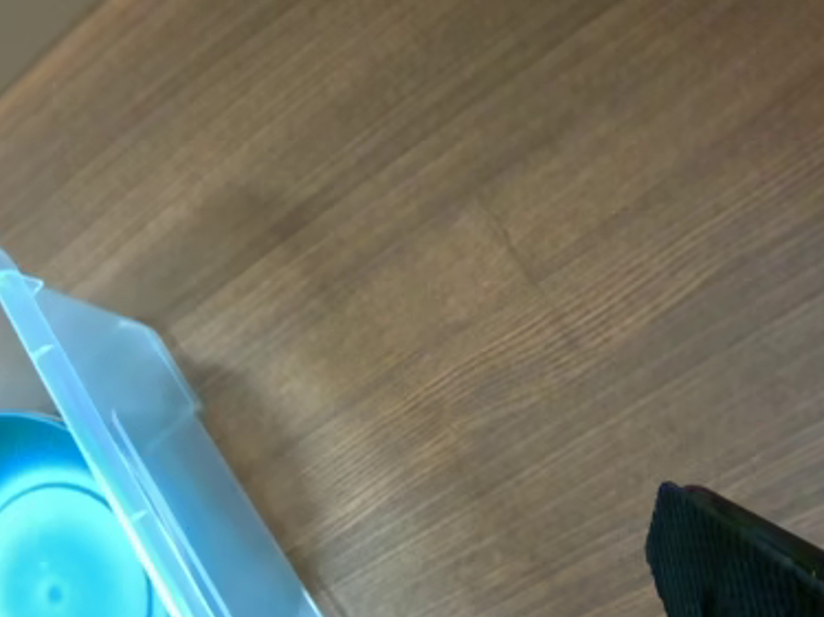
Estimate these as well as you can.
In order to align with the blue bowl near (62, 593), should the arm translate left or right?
Should be left.
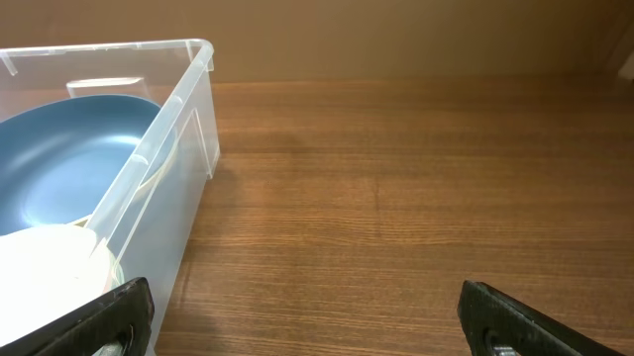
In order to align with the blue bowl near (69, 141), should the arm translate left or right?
Should be left.
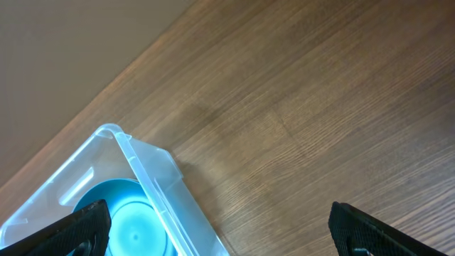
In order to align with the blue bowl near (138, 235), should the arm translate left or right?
Should be left.
